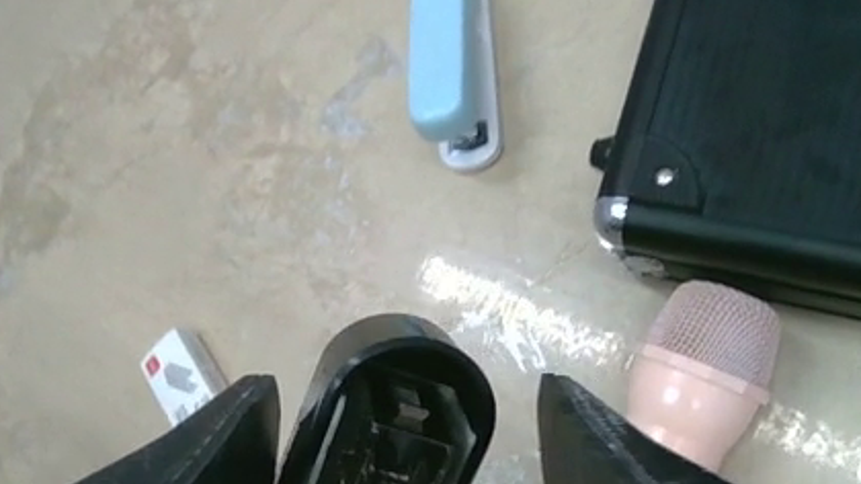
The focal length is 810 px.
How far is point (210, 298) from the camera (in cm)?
43.2
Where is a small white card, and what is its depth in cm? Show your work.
Location: (181, 374)
Edges: (152, 390), (210, 354)
Size in pixels = sqrt((210 - 152)^2 + (390 - 354)^2) = 68 px
True size: about 3.4 cm
Depth = focal length * true size / size in pixels = 810 * 3.4 / 68 = 40.5 cm
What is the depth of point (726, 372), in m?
0.273
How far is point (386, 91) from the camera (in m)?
0.415
